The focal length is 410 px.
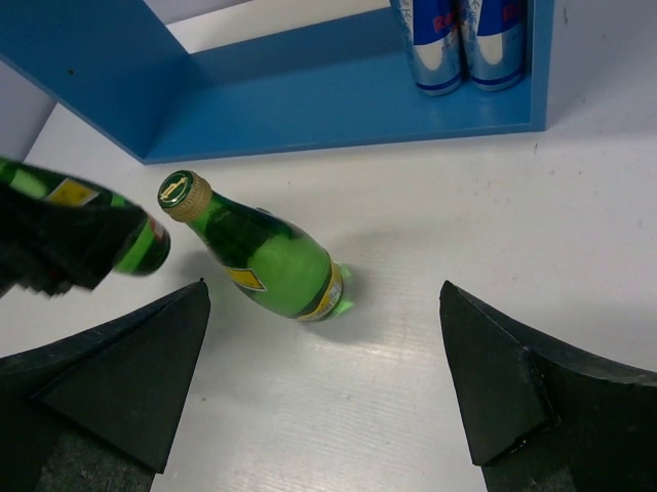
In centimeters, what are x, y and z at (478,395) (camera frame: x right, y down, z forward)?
(3.8, 4.1, 10.8)

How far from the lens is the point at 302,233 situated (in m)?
0.306

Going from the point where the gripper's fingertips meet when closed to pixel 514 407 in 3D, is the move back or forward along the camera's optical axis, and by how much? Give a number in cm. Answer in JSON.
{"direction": "back", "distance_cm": 6.4}

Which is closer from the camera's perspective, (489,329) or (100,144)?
(489,329)

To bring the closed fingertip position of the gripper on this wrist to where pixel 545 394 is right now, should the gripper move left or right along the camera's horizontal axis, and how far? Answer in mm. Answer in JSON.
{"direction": "right", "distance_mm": 43}

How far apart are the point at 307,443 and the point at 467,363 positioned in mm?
246

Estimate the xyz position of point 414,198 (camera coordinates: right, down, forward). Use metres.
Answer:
(0.071, -0.042, 0.374)

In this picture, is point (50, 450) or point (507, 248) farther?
point (507, 248)

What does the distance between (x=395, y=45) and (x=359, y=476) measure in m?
0.430

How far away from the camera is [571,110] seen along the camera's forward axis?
13.70 inches

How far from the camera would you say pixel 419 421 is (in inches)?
11.64

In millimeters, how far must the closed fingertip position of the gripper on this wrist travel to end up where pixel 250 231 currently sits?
125

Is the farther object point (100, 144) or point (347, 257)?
point (100, 144)

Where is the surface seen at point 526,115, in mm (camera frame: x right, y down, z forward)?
(165, -112, 350)

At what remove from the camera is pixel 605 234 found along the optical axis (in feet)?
0.976

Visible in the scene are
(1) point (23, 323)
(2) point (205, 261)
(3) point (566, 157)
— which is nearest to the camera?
(3) point (566, 157)

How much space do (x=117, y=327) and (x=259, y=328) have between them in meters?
0.290

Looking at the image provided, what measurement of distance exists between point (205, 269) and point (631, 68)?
1.460ft

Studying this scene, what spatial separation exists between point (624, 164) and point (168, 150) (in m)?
0.513

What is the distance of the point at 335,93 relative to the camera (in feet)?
1.516

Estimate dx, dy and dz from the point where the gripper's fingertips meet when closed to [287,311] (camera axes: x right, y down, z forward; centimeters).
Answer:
(-3.3, 3.4, 16.6)

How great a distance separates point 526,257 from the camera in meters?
0.313

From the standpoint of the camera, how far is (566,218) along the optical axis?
313mm

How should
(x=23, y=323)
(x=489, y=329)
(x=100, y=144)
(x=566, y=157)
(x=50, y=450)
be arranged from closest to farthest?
1. (x=50, y=450)
2. (x=489, y=329)
3. (x=566, y=157)
4. (x=23, y=323)
5. (x=100, y=144)

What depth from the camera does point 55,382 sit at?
0.232 ft

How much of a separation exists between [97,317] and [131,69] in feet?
1.072

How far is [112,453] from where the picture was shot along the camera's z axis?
8.8 cm
